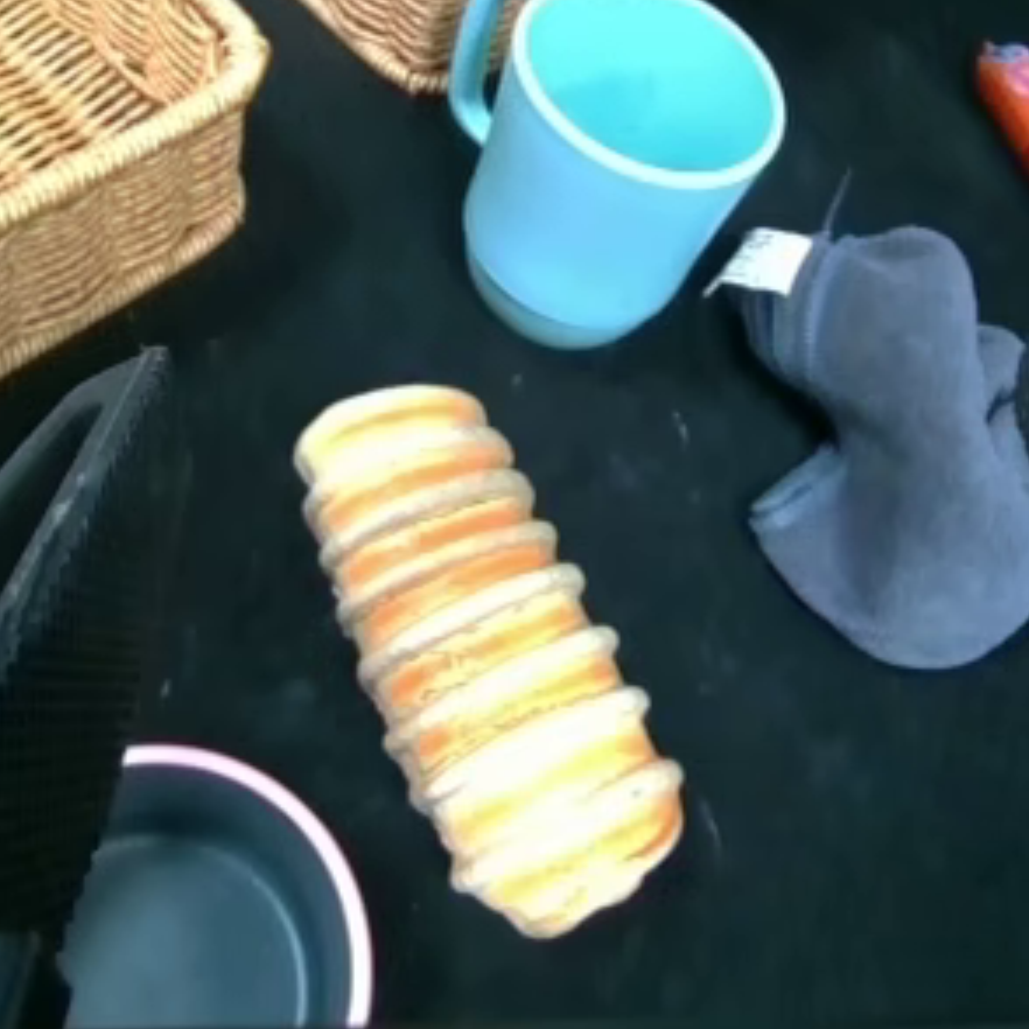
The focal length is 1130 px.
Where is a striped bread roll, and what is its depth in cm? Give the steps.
Location: (544, 782)
Endpoints: (363, 397), (601, 904)
Apparent span = √((601 - 363)² + (904 - 397)²) = 560 px
Real span ≈ 14.0 cm
Distance from the camera = focal length · real span / apparent span = 1130 · 14.0 / 560 = 28.2 cm
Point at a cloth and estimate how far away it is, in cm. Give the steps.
Location: (908, 537)
Endpoints: (849, 238), (930, 668)
Apparent span = √((930 - 849)² + (668 - 238)²) = 438 px
Real span ≈ 13.7 cm
Distance from the camera = focal length · real span / apparent span = 1130 · 13.7 / 438 = 35.3 cm
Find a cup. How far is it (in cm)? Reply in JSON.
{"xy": [628, 120], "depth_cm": 35.7}
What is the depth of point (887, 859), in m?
0.311
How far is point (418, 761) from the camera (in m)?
0.274
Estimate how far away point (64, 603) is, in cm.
8.5
